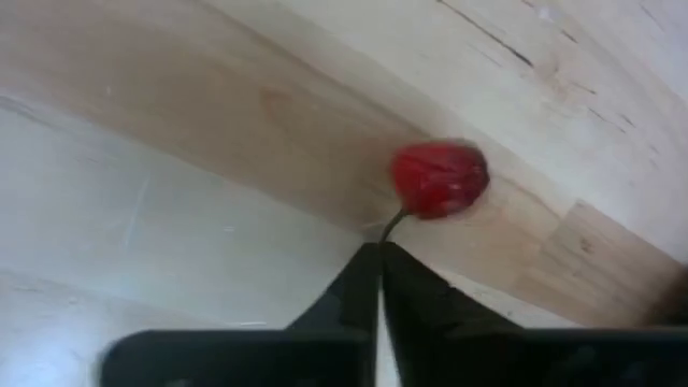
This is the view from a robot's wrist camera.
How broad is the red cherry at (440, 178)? 1.1 inches
